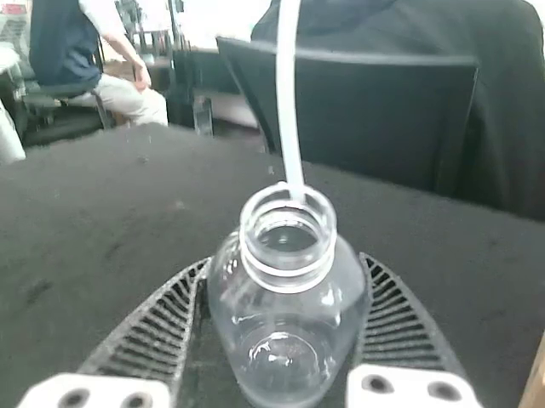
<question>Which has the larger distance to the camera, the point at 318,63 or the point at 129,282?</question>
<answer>the point at 318,63</answer>
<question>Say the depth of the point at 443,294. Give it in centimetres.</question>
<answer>32.7 cm</answer>
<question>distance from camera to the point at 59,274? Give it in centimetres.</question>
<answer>36.5 cm</answer>
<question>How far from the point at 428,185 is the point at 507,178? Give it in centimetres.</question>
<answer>14.4 cm</answer>
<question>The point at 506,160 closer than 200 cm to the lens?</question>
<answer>yes</answer>
